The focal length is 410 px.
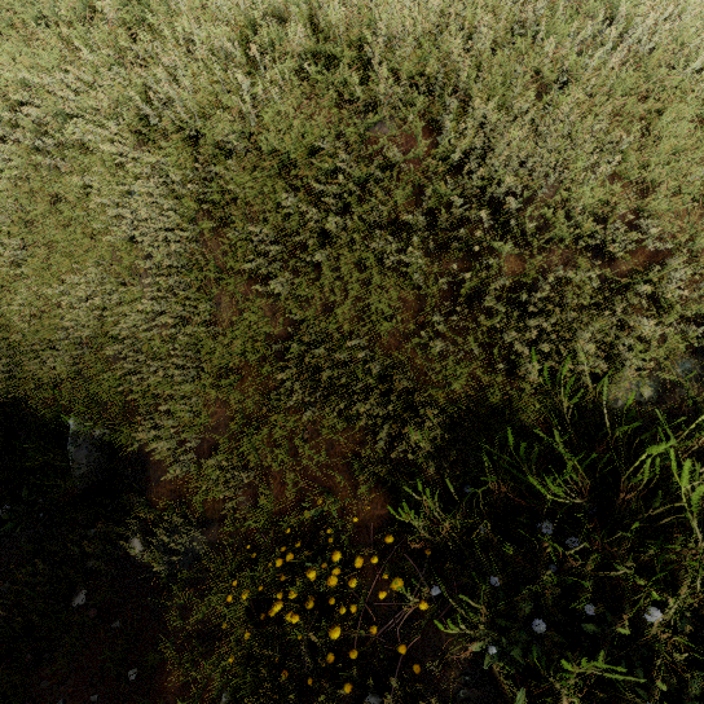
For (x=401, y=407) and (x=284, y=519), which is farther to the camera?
(x=284, y=519)

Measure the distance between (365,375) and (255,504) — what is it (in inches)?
41.1

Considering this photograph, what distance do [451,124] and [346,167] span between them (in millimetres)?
512

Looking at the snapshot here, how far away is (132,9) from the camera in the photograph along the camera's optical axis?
232 cm

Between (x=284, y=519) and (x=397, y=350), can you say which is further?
(x=284, y=519)

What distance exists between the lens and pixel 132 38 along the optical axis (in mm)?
2495

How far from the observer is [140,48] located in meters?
2.30

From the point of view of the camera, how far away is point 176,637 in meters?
2.11

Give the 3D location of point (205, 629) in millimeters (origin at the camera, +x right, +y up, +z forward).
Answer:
(-768, -1451, 2101)

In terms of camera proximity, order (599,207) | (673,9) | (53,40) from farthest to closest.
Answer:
1. (53,40)
2. (673,9)
3. (599,207)

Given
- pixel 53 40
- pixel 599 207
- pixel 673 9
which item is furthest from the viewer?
pixel 53 40

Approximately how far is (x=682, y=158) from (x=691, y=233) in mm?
415

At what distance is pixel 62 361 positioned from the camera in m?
3.06

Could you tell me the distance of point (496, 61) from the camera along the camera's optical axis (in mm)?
2020

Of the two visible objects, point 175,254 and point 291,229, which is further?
point 175,254

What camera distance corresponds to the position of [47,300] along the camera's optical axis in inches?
122

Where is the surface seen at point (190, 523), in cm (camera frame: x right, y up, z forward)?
(-102, -109, 257)

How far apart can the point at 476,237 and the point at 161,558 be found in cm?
249

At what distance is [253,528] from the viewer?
95.3 inches

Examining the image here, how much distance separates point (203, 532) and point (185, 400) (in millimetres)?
826

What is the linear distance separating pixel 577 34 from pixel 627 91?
0.42m

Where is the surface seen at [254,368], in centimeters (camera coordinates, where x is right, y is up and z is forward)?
(-58, -10, 243)

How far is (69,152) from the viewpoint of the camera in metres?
2.62
